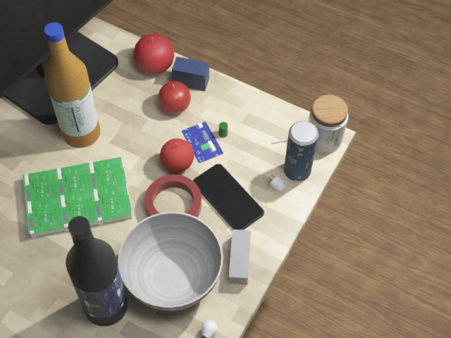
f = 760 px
[request] What's the z-distance of the spot at pixel column 243, row 224 from the camera in m? Just the number.
[reply] 1.40
[request] What is the distance between the camera and the bottle at column 95, row 275 in m? Just the number.
[reply] 1.14
[request] How far from the phone at column 228, row 197 is the spot at pixel column 371, row 85 in m? Just the number.
[reply] 1.22
